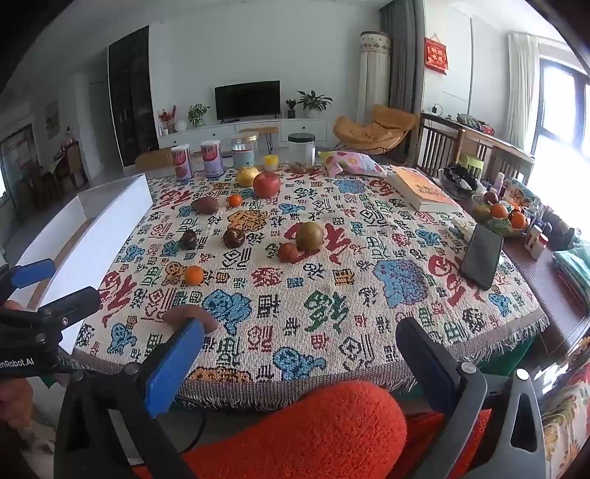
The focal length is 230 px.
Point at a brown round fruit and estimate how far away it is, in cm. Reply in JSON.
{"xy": [310, 233], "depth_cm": 37.3}
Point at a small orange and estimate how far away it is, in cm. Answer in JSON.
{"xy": [193, 273], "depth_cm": 32.3}
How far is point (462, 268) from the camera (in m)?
0.337
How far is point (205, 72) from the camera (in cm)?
212.1
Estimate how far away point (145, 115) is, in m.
2.259
